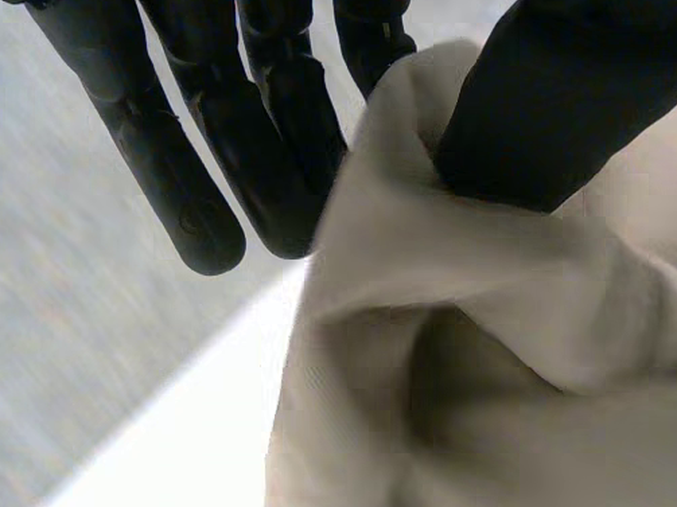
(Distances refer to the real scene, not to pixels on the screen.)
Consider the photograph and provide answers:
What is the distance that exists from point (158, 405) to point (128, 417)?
0.165 feet

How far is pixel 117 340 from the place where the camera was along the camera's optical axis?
631mm

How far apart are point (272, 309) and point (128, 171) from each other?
0.232 m

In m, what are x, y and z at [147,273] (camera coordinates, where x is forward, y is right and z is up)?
(0.636, -0.229, -0.024)

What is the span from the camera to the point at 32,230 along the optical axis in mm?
589

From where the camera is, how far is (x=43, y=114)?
584 mm

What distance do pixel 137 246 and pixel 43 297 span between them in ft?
0.381

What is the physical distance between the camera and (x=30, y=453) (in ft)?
1.994

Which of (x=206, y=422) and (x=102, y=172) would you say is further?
(x=102, y=172)

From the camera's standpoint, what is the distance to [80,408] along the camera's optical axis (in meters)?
0.622

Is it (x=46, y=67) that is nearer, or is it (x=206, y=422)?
(x=206, y=422)

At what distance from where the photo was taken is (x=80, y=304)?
613 mm

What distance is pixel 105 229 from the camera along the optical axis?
61.6 cm

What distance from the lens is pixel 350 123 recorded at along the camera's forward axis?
0.711 metres

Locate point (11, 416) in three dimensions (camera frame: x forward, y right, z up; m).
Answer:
(0.598, -0.371, -0.185)

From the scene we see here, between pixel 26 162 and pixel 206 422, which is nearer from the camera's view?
pixel 206 422

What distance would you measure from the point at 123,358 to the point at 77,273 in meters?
0.114

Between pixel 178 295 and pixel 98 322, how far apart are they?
9.4cm

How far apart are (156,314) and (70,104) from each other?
257 millimetres

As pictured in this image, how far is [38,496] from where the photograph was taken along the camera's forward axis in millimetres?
615

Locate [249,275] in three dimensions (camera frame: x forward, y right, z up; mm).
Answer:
(680, -114, -28)
